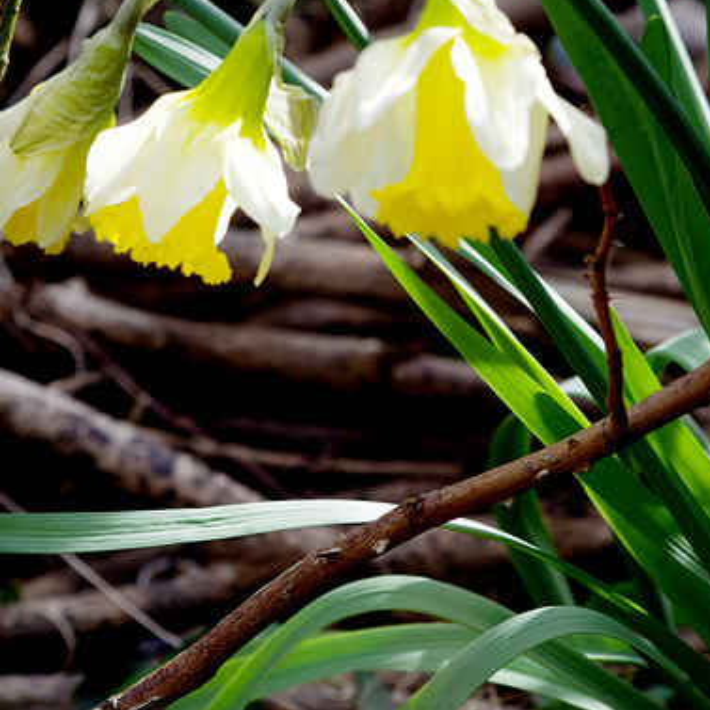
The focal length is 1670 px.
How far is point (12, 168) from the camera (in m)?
0.36
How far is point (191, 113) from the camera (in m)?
0.35
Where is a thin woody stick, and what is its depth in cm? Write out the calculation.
Pixel: (607, 317)
Edge pixels: (601, 187), (616, 443)
Size in the image = sqrt((616 - 601)^2 + (443 - 187)^2) = 256 px
Real size: about 5.0 cm
Distance = focal length * real size / size in the image = 1670 * 5.0 / 256 = 32.6 cm
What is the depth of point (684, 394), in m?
0.34
